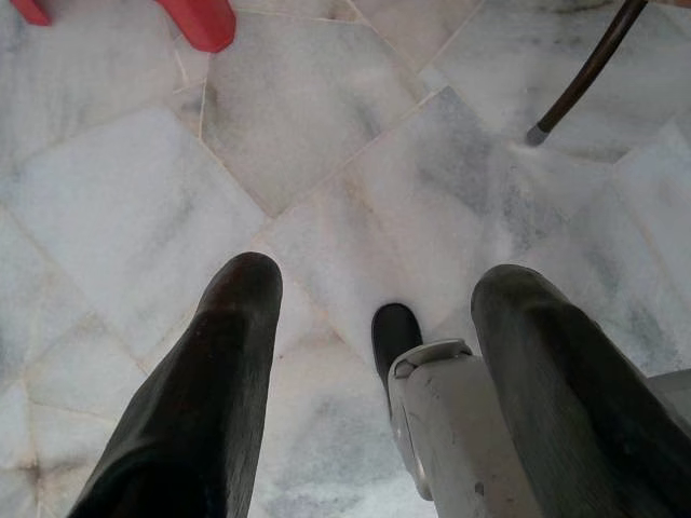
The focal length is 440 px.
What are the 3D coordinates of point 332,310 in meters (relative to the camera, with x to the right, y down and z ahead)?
(-0.021, 0.076, 0.638)

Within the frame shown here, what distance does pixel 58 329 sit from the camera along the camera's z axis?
657 mm

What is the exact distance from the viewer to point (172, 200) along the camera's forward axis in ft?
2.167

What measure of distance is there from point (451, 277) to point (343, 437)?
275mm

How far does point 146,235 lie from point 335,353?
332 mm

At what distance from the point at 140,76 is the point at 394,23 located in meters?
0.396

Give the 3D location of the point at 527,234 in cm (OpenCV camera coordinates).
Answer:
(26.2, -3.3, 63.7)

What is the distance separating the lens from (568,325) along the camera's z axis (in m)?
0.073

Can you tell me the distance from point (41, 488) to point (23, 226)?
1.280ft

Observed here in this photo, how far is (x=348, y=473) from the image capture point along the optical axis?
62.1cm

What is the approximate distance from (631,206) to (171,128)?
0.692 meters

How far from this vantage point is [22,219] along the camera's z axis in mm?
671

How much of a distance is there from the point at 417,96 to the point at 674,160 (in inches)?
15.24

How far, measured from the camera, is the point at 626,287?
2.063 feet

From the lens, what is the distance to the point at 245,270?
3.66 inches

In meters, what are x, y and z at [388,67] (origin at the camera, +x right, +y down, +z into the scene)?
(0.062, -0.285, 0.660)

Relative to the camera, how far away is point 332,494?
62.0cm

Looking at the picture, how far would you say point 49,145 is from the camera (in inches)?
26.63
